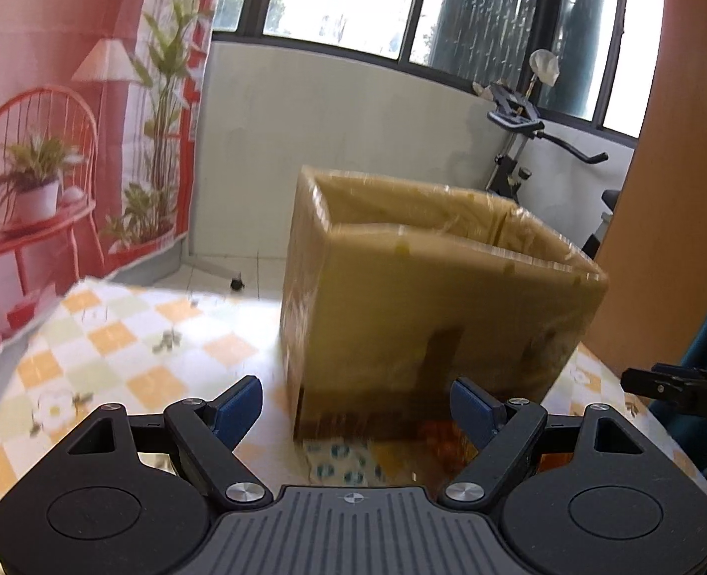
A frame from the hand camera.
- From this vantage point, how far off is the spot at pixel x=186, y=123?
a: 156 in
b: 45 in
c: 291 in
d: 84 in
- b
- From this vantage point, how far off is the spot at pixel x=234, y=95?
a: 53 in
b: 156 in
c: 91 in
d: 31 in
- a
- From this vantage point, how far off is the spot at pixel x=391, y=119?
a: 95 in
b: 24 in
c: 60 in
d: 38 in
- c
